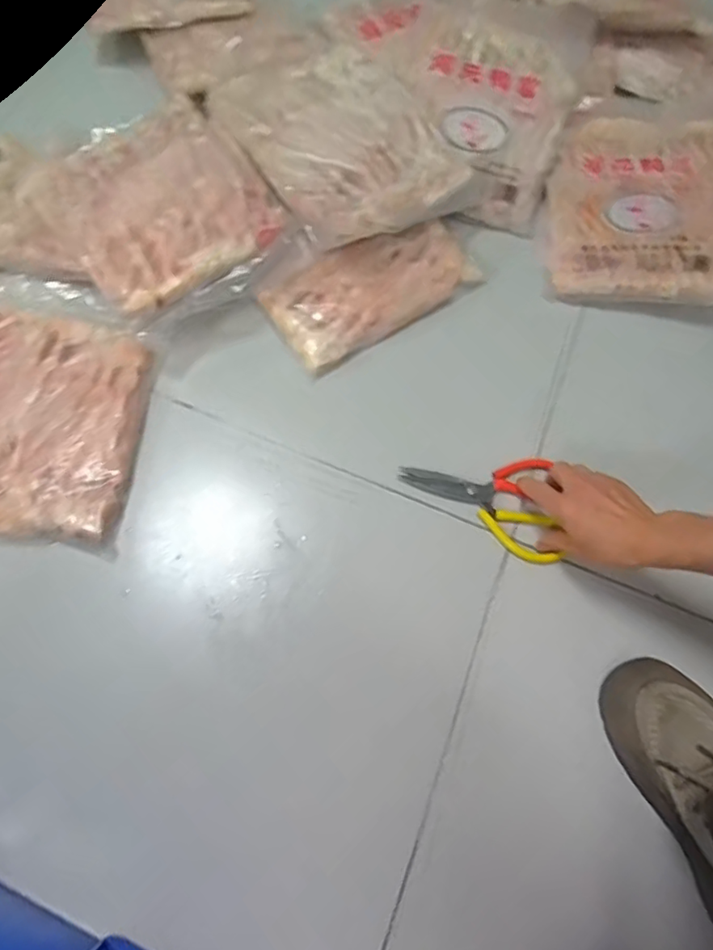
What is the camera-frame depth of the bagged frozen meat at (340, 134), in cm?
70.4
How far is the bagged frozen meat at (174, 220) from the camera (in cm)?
65.6
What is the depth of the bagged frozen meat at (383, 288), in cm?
68.9
